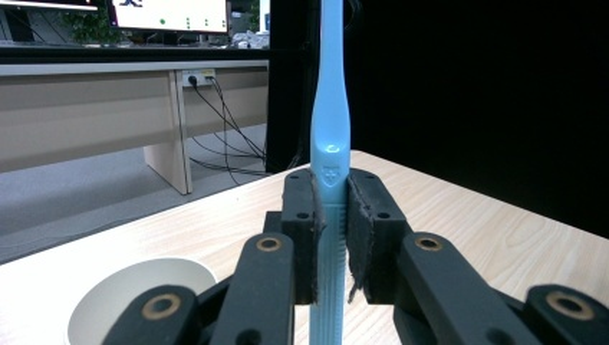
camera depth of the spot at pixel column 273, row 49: 46.1in
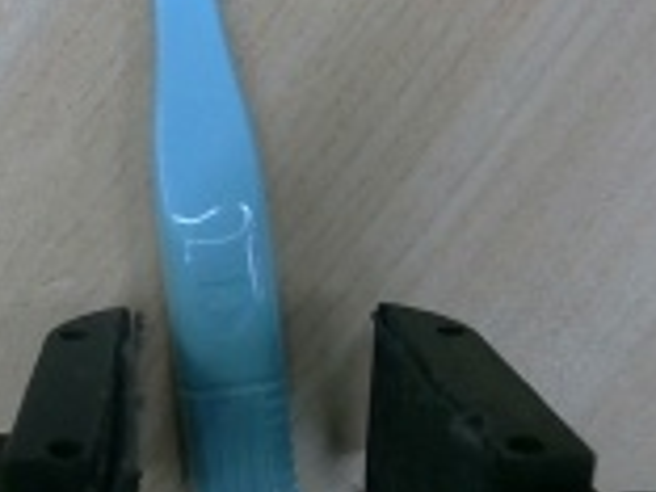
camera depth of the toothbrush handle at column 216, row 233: 4.1in
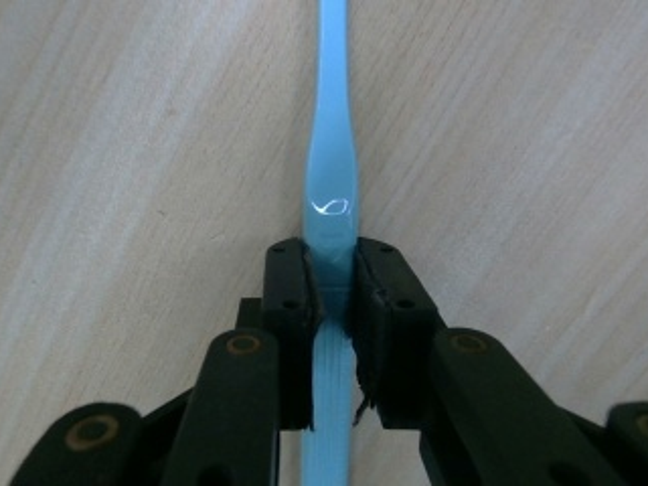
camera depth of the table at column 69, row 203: 3.9in
